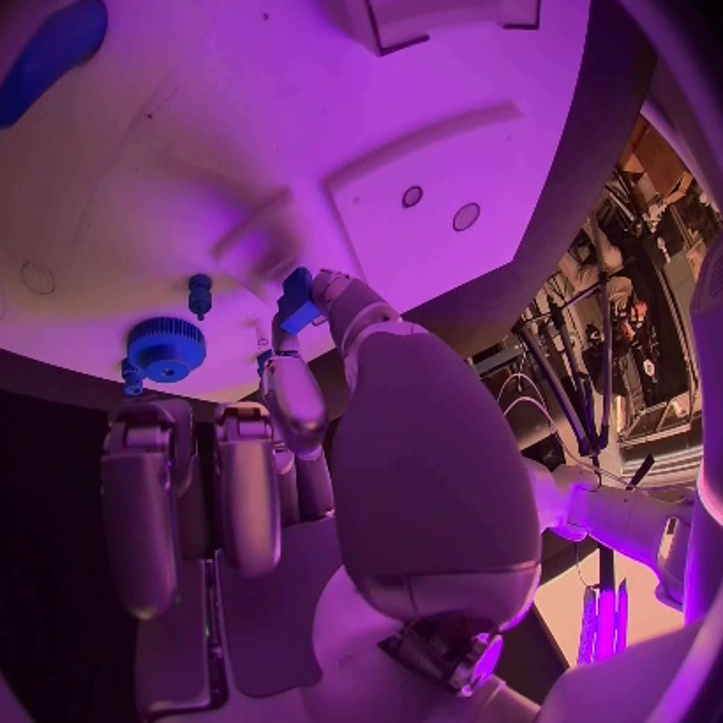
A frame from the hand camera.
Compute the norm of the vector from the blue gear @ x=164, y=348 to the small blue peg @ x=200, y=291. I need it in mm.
52mm.
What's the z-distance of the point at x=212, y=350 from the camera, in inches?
7.1in.
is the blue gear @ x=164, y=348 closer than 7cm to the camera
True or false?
False.
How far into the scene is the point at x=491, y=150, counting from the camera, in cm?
10.6cm.
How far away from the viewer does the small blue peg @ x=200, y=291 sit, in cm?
11.4cm.
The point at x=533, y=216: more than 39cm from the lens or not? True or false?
False.
